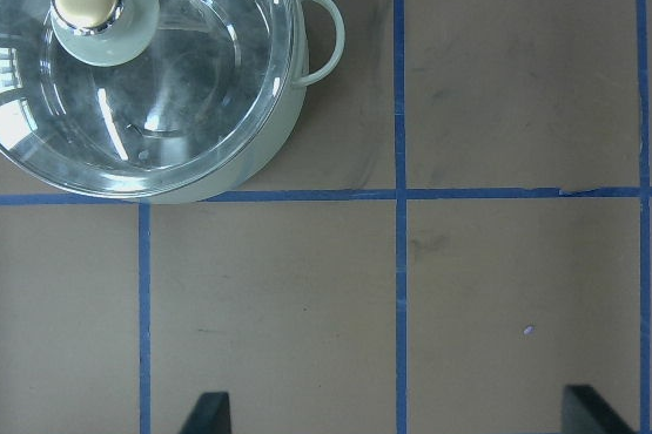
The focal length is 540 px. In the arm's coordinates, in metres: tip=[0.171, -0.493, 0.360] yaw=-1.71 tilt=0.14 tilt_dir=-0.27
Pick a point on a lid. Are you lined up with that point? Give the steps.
Lid: pixel (133, 35)
Where the gripper would land: (359, 278)
Gap right in the picture: about -0.146 m
Gap up in the picture: about 0.173 m
Picture right, in the arm's axes = (cos(yaw), sin(yaw)) = (cos(-1.71), sin(-1.71)) = (-0.139, -0.990)
Picture up, in the arm's axes = (-sin(yaw), cos(yaw)) = (0.990, -0.139)
Move = gap right * picture right + gap up * picture up = -0.146 * (-0.139, -0.990) + 0.173 * (0.990, -0.139) = (0.192, 0.120) m
Goal = tip + move = (0.171, -0.493) + (0.192, 0.120) = (0.363, -0.373) m
Distance to move = sqrt(0.192^2 + 0.120^2) = 0.226 m
Lined up (within 0.02 m)? 0.226 >= 0.02, so no
